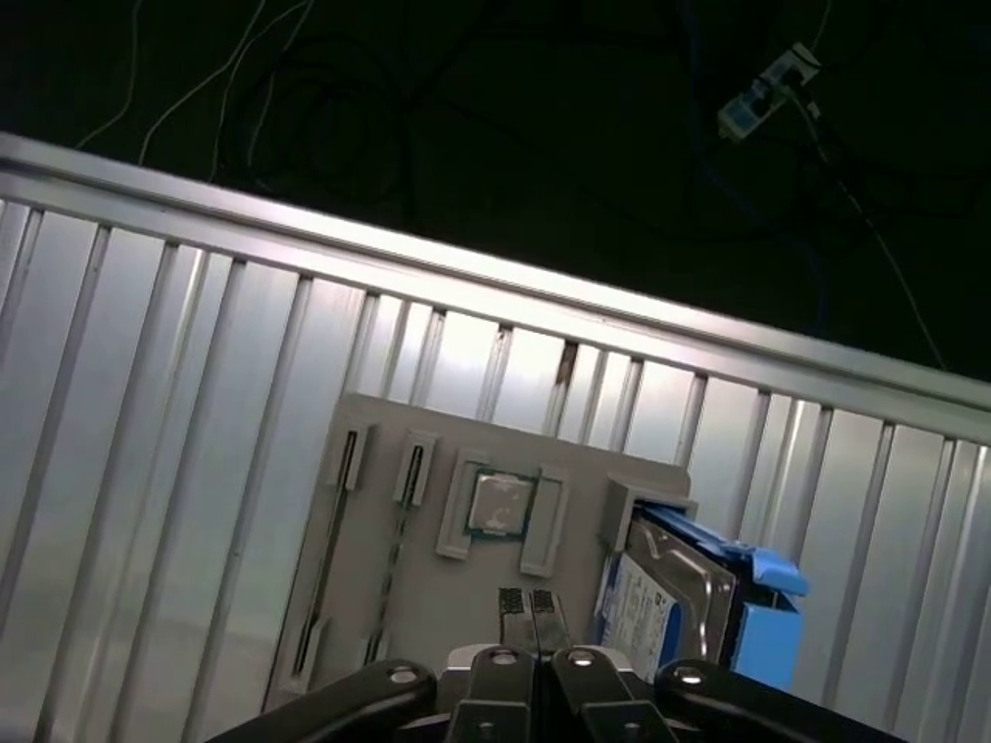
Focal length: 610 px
Is the 7.1 cm opening of the gripper too small for the small square silver processor chip?
no
So if the small square silver processor chip at pixel <500, 499> were to go to where the grey holder block at pixel <548, 510> is, what's that move in the camera's left/right, up/down and forward/back? [cm]
2.7 cm right, then 0.7 cm down, then 0.2 cm forward
